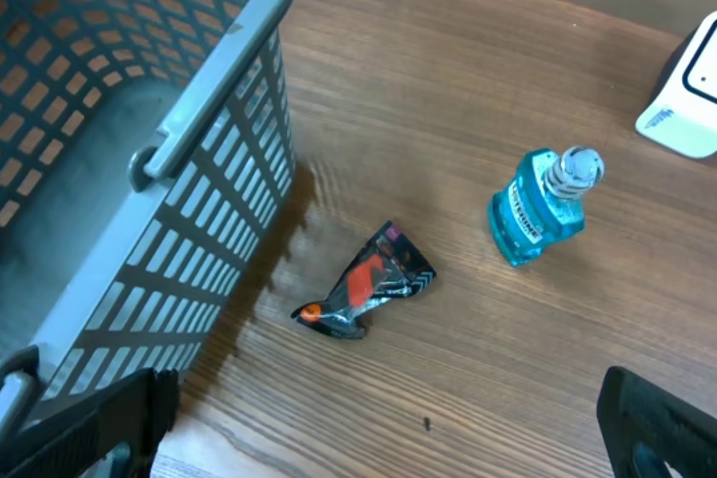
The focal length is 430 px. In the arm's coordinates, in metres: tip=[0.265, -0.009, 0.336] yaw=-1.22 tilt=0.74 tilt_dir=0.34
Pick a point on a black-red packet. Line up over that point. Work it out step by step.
Black-red packet: at (390, 273)
Where the gripper would land: (377, 371)
Error right in the image ≈ 0.012 m
Error up in the image ≈ 0.096 m
Image right, in the arm's axes = (cos(yaw), sin(yaw)) = (cos(-1.22), sin(-1.22)) = (0.344, -0.939)
Image up, in the arm's axes = (-sin(yaw), cos(yaw)) = (0.939, 0.344)
Move = error right · image right + error up · image up = 0.012 · (0.344, -0.939) + 0.096 · (0.939, 0.344) = (0.094, 0.022) m
Goal = tip + move = (0.265, -0.009) + (0.094, 0.022) = (0.359, 0.013) m
Length of the move = √(0.094² + 0.022²) = 0.097 m
Lined up already (within 0.02 m)? 0.097 ≥ 0.02, so no
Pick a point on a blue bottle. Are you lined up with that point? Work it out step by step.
Blue bottle: at (536, 210)
Where the gripper would land: (377, 371)
Error right in the image ≈ 0.127 m
Error up in the image ≈ 0.128 m
Image right, in the arm's axes = (cos(yaw), sin(yaw)) = (cos(-1.22), sin(-1.22)) = (0.344, -0.939)
Image up, in the arm's axes = (-sin(yaw), cos(yaw)) = (0.939, 0.344)
Move = error right · image right + error up · image up = 0.127 · (0.344, -0.939) + 0.128 · (0.939, 0.344) = (0.164, -0.075) m
Goal = tip + move = (0.265, -0.009) + (0.164, -0.075) = (0.429, -0.084) m
Length of the move = √(0.164² + (-0.075)²) = 0.180 m
Lined up (within 0.02 m)? 0.180 ≥ 0.02, so no
